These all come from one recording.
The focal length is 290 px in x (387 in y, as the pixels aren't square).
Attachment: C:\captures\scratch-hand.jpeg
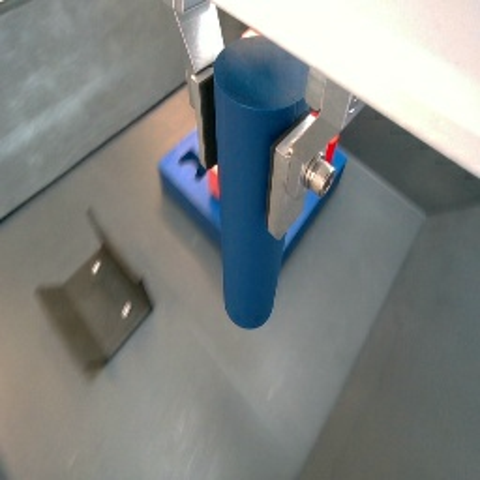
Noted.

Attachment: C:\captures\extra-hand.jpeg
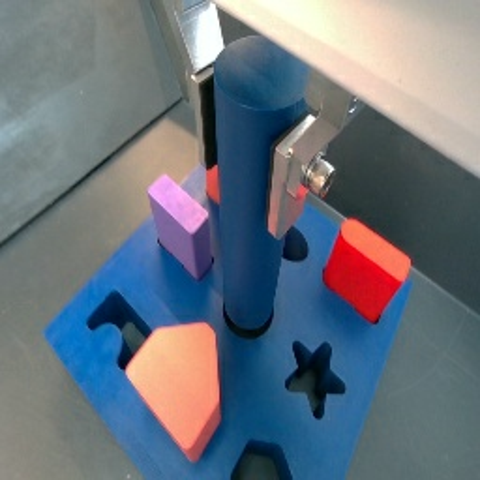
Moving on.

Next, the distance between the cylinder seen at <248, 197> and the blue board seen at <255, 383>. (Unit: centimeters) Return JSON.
{"answer_cm": 12.7}
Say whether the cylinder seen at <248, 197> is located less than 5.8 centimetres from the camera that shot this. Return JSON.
{"answer": false}
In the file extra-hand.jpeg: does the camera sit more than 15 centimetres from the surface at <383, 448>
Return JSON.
{"answer": true}
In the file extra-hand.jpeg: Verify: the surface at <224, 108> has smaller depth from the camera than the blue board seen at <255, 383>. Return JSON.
{"answer": true}
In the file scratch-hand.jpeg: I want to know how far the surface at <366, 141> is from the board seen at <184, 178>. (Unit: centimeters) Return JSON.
{"answer_cm": 33.5}
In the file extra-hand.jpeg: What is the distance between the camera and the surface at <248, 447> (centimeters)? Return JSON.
{"answer_cm": 21.7}
